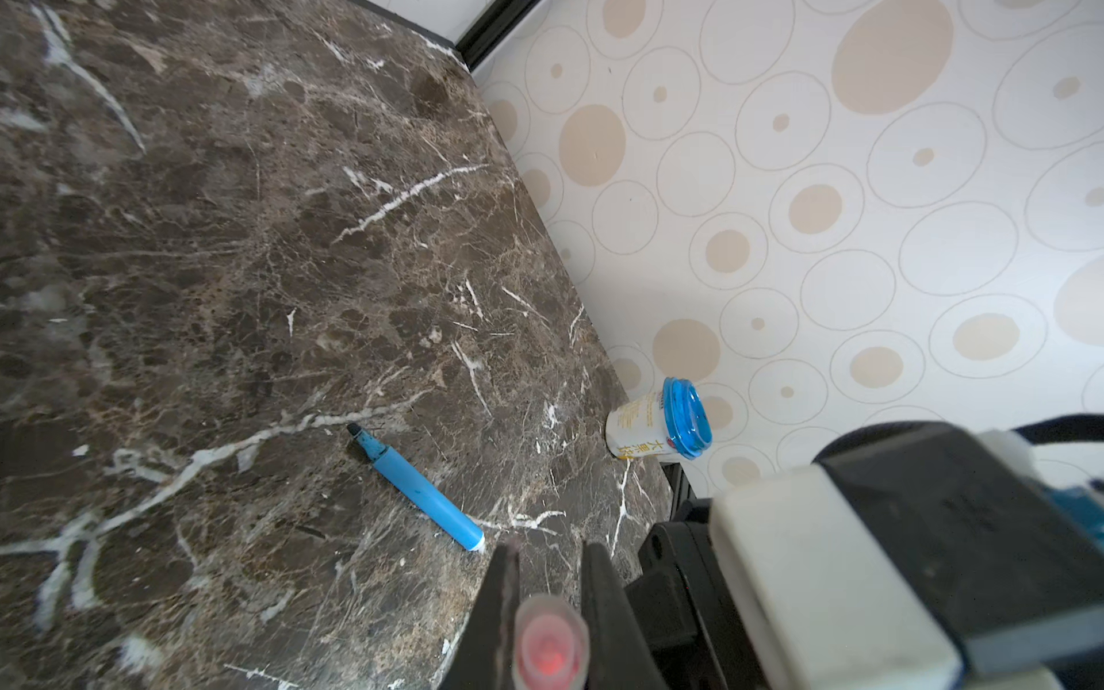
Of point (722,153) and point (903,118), point (903,118) is higher.
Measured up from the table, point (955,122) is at 18.1 in.
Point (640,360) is 0.7 in above the table.
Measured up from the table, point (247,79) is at 0.0 in.
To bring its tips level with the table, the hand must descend 6.7 in.
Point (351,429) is 0.0 in above the table.
